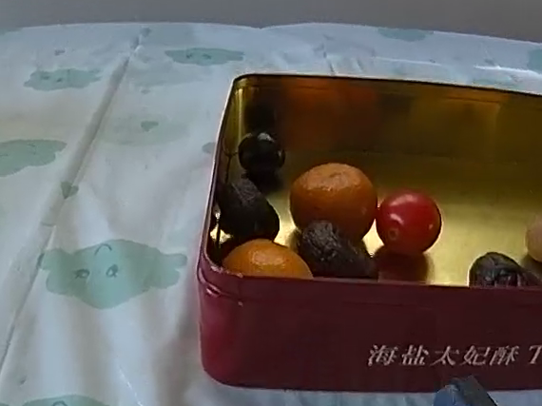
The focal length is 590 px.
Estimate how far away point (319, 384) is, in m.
0.198
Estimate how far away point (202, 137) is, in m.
0.365
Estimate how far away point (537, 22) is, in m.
0.626
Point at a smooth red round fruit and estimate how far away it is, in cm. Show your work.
Pixel: (409, 222)
Opposite edges: (408, 190), (408, 254)
Size in the image = 254 - 190 = 64 px
Physical size ~ 2.9 cm
Distance = focal length * physical size / size in the image = 590 * 2.9 / 64 = 26.7 cm
